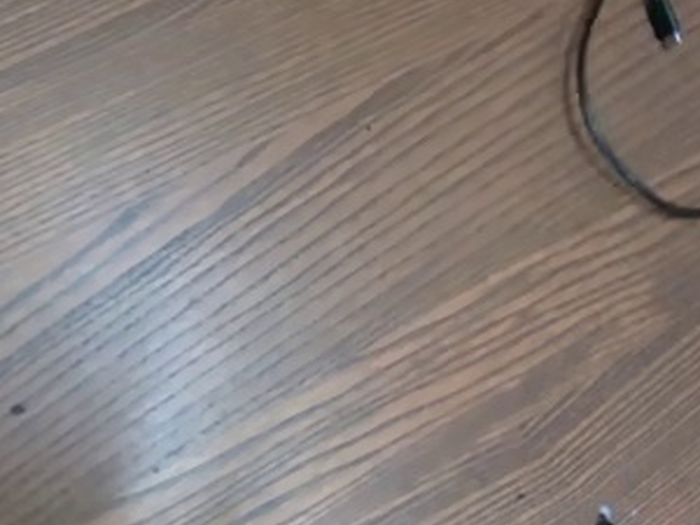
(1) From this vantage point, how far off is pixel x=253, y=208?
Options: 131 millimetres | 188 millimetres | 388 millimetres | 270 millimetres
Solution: 388 millimetres
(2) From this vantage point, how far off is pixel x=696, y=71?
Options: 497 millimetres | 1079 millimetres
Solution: 497 millimetres
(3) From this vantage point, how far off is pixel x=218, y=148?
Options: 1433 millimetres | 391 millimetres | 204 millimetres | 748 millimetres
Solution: 391 millimetres
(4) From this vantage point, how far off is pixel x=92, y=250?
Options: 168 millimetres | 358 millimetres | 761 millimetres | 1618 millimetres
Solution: 358 millimetres
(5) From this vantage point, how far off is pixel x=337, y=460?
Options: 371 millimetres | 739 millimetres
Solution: 371 millimetres
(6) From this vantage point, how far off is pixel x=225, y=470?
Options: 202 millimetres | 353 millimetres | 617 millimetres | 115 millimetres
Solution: 353 millimetres
